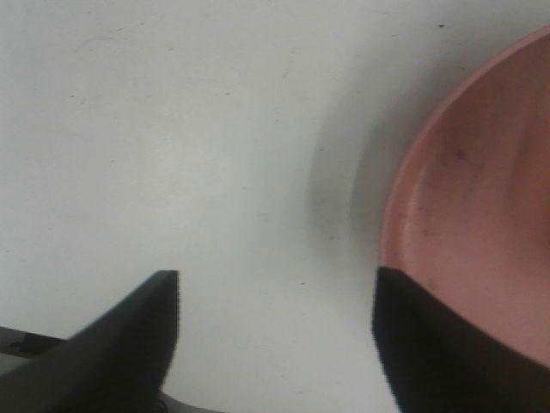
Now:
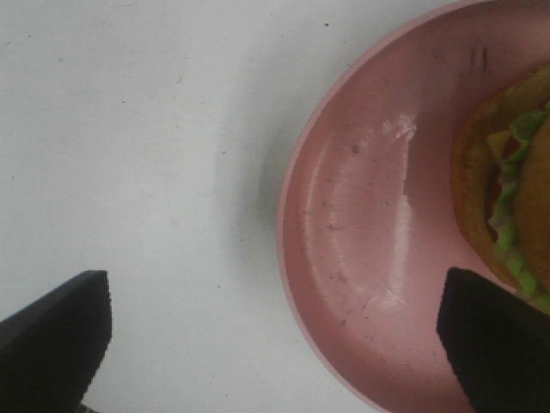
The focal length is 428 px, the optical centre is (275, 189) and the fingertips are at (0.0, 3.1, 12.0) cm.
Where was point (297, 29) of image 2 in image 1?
[411, 29]
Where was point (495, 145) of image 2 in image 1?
out of view
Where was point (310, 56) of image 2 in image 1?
[421, 57]
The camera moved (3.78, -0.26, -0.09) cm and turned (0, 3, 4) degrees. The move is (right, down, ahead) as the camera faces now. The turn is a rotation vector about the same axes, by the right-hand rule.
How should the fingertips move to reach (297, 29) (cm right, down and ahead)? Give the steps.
Match in image 1: (411, 29)
Lens distortion: small
Without the rotation = (411, 29) rotated by (0, -3, -4) degrees = (375, 23)
Parallax in x = 375 - 297 = 78 px
Pixels from centre = 375 - 275 = 100 px
Depth = (focal length * move right - pixels from centre * move ahead) / parallax = (428 * 3.78 - 100 * (-0.09)) / 78 = (1617.84 - (-9)) / 78 = 1626.84 / 78 = 20.9 cm
Right of the camera = (x - centre x) * depth / focal length = (297 - 275) * 20.9 / 428 = 1.1 cm
Down from the camera = (y - centre y) * depth / focal length = (29 - 189) * 20.9 / 428 = -7.8 cm
From the fingertips = (right, down, depth) - fingertips = (1.1, -7.8, 20.9) - (0.0, 3.1, 12.0) = (1.1, -10.9, 8.9) cm
Between the fingers? no
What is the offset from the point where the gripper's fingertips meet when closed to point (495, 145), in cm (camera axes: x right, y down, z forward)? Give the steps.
Match in image 1: out of view, so can't triangulate
Depth by eye ≈ 17.3 cm
Right of the camera = (x - centre x) * depth / focal length = (495 - 275) * 17.3 / 428 = 8.9 cm
Down from the camera = (y - centre y) * depth / focal length = (145 - 189) * 17.3 / 428 = -1.8 cm
From the fingertips = (right, down, depth) - fingertips = (8.9, -1.8, 17.3) - (0.0, 3.1, 12.0) = (8.9, -4.9, 5.3) cm
Between the fingers? no
